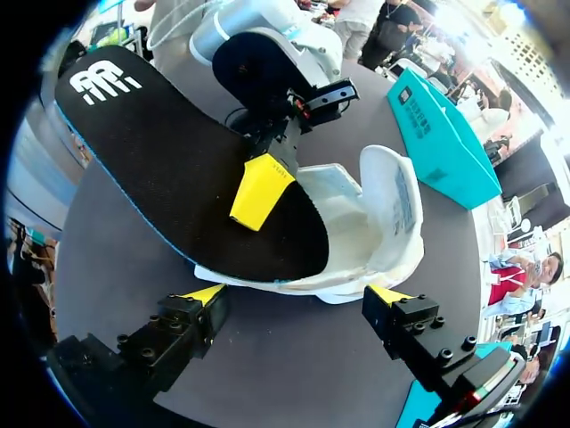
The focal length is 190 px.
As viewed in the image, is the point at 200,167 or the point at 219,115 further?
the point at 219,115

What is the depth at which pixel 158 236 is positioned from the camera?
0.586 feet

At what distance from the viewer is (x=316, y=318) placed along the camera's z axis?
199 millimetres

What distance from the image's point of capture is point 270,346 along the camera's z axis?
0.17 metres

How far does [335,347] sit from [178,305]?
20.1 cm

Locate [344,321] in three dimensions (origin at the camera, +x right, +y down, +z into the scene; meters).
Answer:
(0.058, 0.128, 0.205)

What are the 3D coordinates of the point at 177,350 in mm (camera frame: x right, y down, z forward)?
(-43, 47, 44)

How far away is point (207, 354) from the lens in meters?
0.15

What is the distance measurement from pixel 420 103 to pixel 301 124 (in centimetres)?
41.2

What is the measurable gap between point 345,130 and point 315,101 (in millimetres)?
242

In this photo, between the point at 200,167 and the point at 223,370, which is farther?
the point at 223,370

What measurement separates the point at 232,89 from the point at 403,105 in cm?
48.0

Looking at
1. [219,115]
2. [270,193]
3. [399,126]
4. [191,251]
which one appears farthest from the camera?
[399,126]

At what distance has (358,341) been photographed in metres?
0.20

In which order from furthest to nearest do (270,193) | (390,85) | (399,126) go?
(390,85)
(399,126)
(270,193)

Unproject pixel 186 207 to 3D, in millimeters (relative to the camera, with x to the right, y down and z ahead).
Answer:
(-51, -6, 76)

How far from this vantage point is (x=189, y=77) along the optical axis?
285 millimetres

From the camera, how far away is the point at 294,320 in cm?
19.2

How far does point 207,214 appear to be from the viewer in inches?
3.31

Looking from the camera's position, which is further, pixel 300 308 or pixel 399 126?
pixel 399 126

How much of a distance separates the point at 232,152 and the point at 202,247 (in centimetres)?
5.6

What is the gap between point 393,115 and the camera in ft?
1.41

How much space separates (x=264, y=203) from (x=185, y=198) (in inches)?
1.70
